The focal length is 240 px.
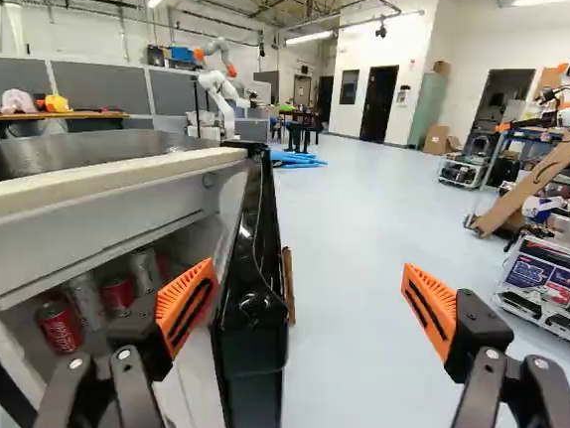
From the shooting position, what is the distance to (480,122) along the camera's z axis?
18.450 feet

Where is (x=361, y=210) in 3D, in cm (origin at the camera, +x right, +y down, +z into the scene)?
(76.6, -3.8, 228.5)

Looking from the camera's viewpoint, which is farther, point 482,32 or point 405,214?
point 482,32

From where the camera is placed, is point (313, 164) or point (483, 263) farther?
point (313, 164)

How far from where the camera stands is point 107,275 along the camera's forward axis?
0.581 metres

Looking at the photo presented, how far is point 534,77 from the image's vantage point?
4674 mm

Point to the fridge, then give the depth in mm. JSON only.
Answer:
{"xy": [88, 238], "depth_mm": 375}

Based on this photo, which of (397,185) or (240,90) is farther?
(240,90)

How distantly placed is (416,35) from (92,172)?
749.0 centimetres

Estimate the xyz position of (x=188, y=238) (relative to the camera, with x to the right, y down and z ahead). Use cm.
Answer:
(-27.9, 7.3, 71.8)

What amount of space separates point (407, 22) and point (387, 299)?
23.503 ft

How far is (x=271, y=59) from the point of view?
25.127 feet

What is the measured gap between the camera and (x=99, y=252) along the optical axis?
400 mm

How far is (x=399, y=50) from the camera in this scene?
583.9 centimetres

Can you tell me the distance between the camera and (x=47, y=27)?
5389 millimetres

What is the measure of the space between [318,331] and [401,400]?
1.253ft

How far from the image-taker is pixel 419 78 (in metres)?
5.607

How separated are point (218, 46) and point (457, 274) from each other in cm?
382.7
